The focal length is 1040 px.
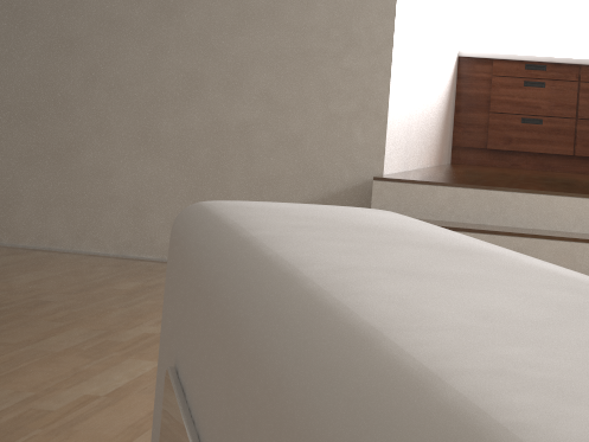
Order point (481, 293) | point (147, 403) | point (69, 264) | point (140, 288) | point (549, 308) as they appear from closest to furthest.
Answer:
point (549, 308) < point (481, 293) < point (147, 403) < point (140, 288) < point (69, 264)

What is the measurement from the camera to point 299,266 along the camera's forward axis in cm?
39

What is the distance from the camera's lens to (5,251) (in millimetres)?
4649

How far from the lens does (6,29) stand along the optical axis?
4.77 meters

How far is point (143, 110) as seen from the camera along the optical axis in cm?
464

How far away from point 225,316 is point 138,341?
8.74 ft

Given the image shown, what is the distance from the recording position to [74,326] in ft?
10.4

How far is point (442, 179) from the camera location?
4390 millimetres

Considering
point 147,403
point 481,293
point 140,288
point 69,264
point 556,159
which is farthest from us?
point 556,159

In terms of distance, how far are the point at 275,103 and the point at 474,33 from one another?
3.71m

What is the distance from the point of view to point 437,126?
6.31 metres

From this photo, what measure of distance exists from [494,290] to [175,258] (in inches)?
11.8

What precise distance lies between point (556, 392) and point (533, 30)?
781 cm

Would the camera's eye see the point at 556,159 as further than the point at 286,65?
Yes

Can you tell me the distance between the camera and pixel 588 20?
757 centimetres

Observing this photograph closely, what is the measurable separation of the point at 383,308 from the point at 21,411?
6.88 feet

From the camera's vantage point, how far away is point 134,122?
4.66 metres

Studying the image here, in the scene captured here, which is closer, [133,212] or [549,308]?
[549,308]

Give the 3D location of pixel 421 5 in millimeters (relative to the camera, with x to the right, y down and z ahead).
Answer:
(630, -1077, 5100)

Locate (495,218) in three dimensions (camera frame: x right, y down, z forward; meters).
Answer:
(0.79, -0.01, 4.06)

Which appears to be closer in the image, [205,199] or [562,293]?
[562,293]

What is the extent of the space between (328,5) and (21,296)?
1.76 meters

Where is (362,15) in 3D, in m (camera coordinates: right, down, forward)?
(0.28, -0.87, 4.38)
